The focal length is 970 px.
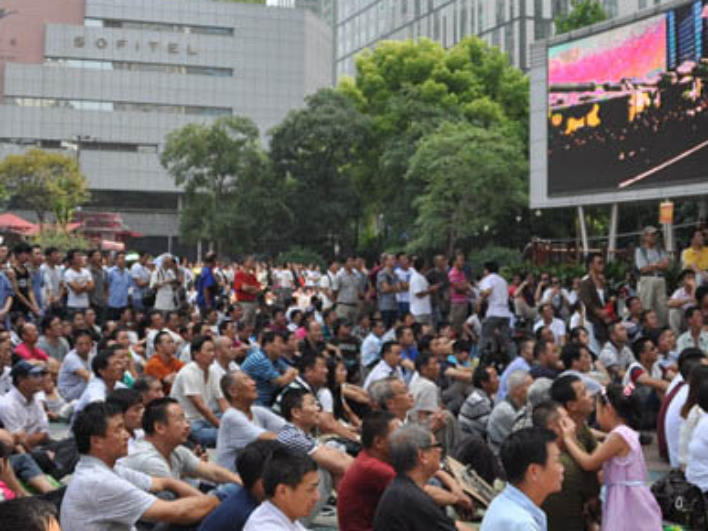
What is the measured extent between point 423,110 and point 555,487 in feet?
107

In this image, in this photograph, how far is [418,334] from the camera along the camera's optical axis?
11.7 meters

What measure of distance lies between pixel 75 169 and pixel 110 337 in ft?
141

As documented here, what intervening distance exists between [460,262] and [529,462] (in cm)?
1164

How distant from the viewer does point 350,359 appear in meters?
14.2

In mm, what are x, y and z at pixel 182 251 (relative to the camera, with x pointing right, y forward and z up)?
(-11989, 67963, 1003)

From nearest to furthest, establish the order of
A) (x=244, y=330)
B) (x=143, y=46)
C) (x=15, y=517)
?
(x=15, y=517), (x=244, y=330), (x=143, y=46)

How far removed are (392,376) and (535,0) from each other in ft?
173

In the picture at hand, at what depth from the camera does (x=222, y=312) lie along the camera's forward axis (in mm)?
18659

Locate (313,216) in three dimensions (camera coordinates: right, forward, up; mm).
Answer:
(-1660, 40121, 2023)

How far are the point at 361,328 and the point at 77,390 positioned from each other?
6.80 meters

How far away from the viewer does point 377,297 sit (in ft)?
55.1

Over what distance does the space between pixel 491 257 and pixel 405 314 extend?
41.8ft

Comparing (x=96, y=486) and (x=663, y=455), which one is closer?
(x=96, y=486)

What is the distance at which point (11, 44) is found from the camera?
6659cm

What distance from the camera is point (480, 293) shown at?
48.7 ft

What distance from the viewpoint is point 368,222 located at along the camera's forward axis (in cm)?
4209

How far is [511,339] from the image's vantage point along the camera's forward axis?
14308 mm

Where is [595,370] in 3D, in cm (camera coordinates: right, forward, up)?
(274, 1120, -118)

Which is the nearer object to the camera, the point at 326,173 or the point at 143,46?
the point at 326,173

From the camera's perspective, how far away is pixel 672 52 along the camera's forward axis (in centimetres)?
2108

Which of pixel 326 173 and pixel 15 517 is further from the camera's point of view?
pixel 326 173

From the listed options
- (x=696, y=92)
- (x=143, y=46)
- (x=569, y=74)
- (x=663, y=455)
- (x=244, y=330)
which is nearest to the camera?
(x=663, y=455)
